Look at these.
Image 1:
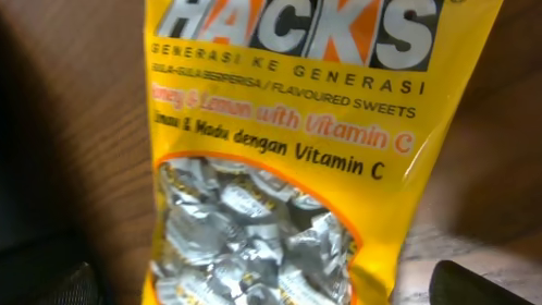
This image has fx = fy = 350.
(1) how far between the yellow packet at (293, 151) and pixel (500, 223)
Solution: Approximately 6.2 centimeters.
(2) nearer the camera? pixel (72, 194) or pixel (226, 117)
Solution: Pixel (226, 117).
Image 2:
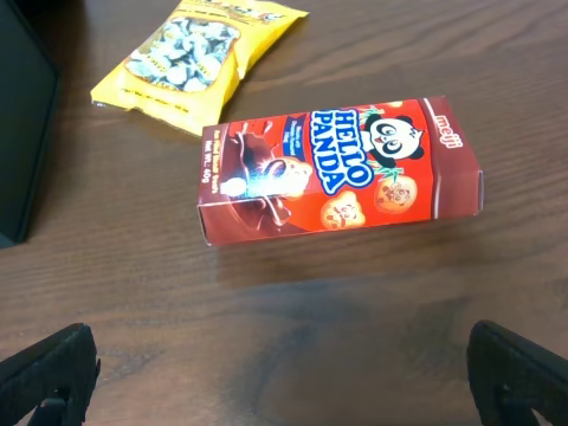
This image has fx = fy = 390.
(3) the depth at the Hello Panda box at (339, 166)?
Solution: Approximately 19.4 centimeters.
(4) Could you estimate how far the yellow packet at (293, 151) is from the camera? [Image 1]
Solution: Approximately 10.0 centimeters.
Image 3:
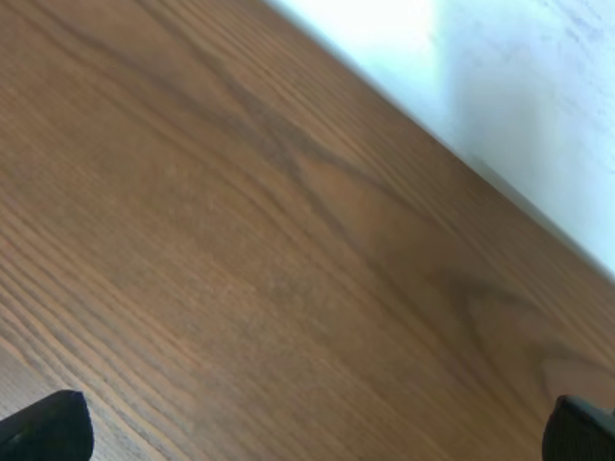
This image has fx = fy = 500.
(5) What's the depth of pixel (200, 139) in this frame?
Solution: Approximately 41.7 centimeters.
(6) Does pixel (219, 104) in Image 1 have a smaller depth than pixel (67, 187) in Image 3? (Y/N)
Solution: Y.
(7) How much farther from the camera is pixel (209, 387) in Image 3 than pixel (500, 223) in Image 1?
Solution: 26.5 centimeters.
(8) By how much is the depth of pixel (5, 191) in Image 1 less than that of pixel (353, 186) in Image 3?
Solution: 18.5 centimeters.
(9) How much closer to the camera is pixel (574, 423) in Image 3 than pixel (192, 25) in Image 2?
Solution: 22.2 centimeters.
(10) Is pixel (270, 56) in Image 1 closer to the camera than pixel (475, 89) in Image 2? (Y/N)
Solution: Y.
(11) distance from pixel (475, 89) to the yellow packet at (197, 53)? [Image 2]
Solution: Approximately 20.4 centimeters.
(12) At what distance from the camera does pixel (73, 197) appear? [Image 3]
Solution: Approximately 38.8 centimeters.
